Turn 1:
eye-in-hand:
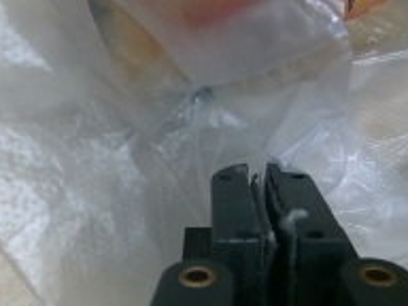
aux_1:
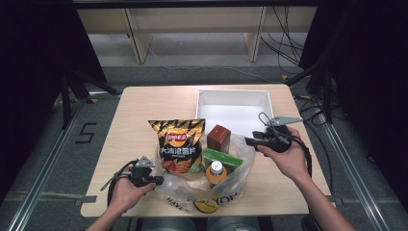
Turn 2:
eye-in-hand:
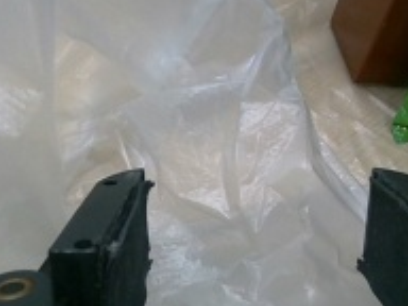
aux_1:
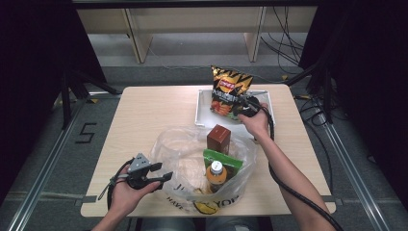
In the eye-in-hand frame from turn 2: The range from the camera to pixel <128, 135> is 0.207 metres.
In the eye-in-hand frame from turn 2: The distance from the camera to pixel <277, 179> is 0.196 metres.
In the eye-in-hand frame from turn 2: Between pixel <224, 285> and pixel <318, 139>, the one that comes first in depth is pixel <224, 285>.
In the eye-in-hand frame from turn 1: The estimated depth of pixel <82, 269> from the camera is 0.103 metres.
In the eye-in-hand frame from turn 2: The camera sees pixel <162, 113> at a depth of 0.210 metres.
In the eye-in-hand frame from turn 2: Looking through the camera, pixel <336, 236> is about 0.179 metres away.
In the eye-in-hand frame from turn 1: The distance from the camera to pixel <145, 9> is 0.129 metres.
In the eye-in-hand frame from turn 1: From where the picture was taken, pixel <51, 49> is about 0.126 metres away.
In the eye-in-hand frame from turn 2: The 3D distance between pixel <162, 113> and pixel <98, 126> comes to 0.029 metres.
